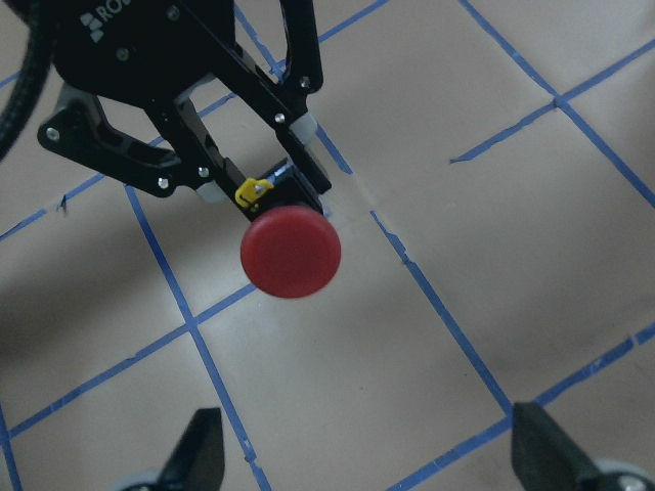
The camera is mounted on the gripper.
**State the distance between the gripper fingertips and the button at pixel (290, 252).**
10.1 cm

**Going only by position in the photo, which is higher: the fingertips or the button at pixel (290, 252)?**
the button at pixel (290, 252)

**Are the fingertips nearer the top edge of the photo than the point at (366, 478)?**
yes

